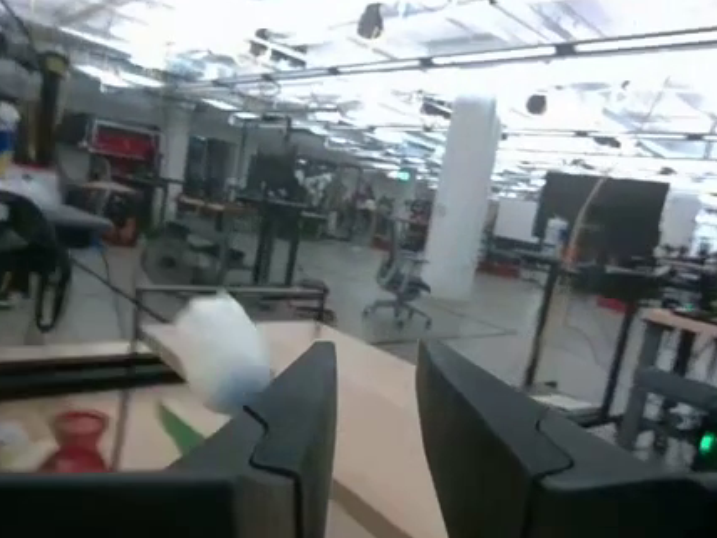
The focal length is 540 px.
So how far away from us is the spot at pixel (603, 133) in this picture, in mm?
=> 4735 mm.
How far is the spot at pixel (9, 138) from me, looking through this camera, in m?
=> 1.29 m.
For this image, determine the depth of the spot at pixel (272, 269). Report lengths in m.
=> 5.29 m.
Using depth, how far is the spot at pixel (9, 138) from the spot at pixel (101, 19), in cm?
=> 413 cm.
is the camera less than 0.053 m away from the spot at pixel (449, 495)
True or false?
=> False.
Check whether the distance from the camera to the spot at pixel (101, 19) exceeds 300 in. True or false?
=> False.
